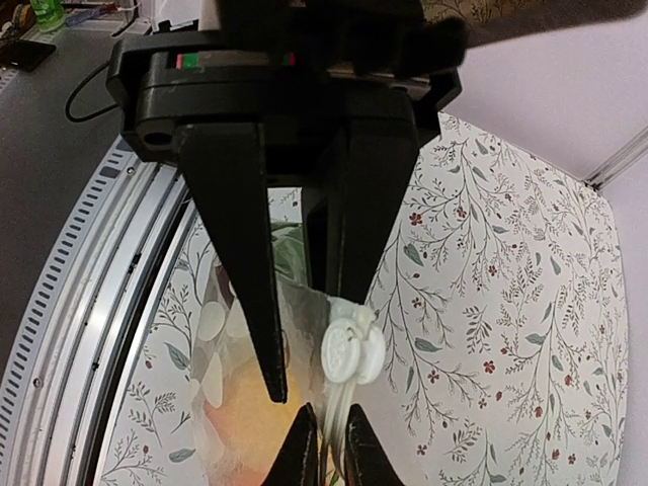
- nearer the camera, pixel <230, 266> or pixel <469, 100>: Pixel <230, 266>
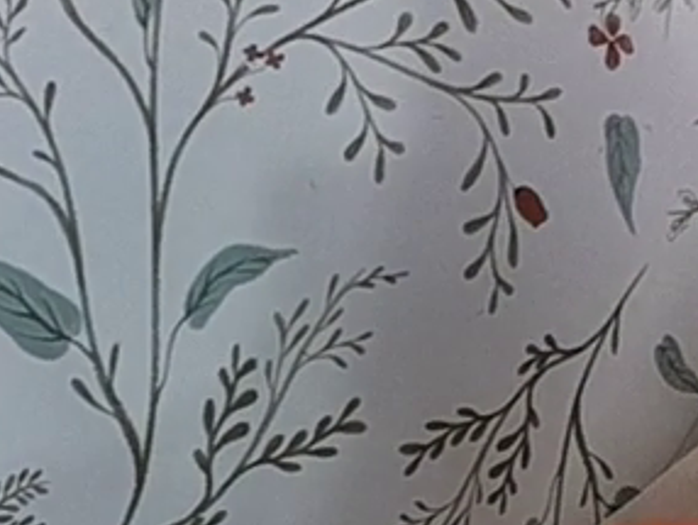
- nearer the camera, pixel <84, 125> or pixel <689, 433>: Pixel <84, 125>
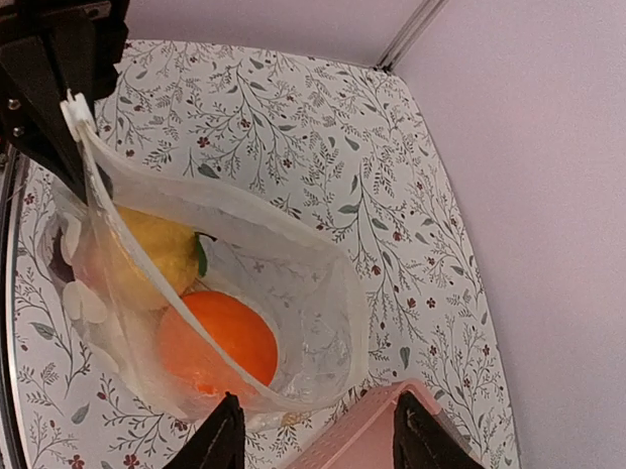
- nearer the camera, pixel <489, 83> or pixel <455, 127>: Pixel <489, 83>
